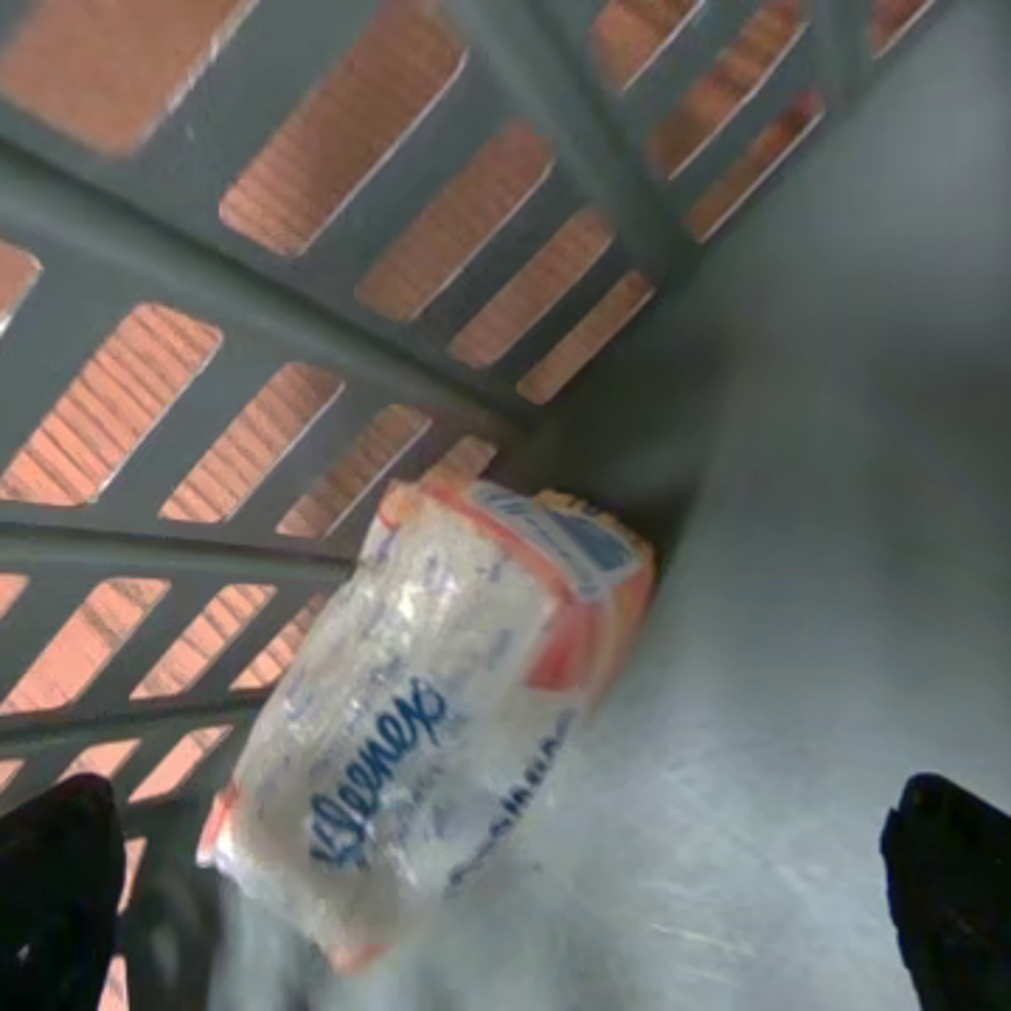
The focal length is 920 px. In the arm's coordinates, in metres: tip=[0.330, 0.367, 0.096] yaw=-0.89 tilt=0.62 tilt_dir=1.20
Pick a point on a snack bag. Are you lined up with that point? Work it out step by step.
Snack bag: pixel (467, 644)
Where the gripper would land if it went straight down: (509, 813)
Gap right in the picture ≈ -0.003 m
Gap up in the picture ≈ 0.018 m
Picture right, in the arm's axes = (cos(yaw), sin(yaw)) = (cos(-0.89), sin(-0.89)) = (0.629, -0.777)
Picture up, in the arm's axes = (-sin(yaw), cos(yaw)) = (0.777, 0.629)
Move = gap right * picture right + gap up * picture up = -0.003 * (0.629, -0.777) + 0.018 * (0.777, 0.629) = (0.012, 0.014) m
Target = tip + move = (0.330, 0.367) + (0.012, 0.014) = (0.342, 0.381) m
Length of the move = sqrt(0.012^2 + 0.014^2) = 0.018 m
Lined up (within 0.02 m)? 0.018 < 0.02, so yes
